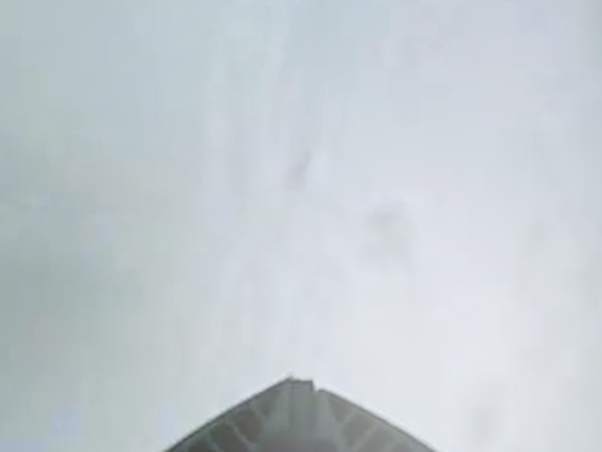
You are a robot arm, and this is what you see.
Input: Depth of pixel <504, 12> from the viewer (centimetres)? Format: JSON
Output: {"result_cm": 27.3}
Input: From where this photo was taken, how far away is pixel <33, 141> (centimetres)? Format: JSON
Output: {"result_cm": 28.5}
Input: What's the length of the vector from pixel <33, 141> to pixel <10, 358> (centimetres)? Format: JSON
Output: {"result_cm": 6.9}
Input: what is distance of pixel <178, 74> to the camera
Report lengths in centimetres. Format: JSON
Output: {"result_cm": 28.4}
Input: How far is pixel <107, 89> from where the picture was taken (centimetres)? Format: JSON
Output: {"result_cm": 28.6}
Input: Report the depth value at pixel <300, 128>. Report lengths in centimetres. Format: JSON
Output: {"result_cm": 27.2}
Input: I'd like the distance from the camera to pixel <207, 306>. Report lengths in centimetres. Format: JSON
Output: {"result_cm": 26.1}
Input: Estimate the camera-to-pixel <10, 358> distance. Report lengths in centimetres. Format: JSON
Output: {"result_cm": 26.6}
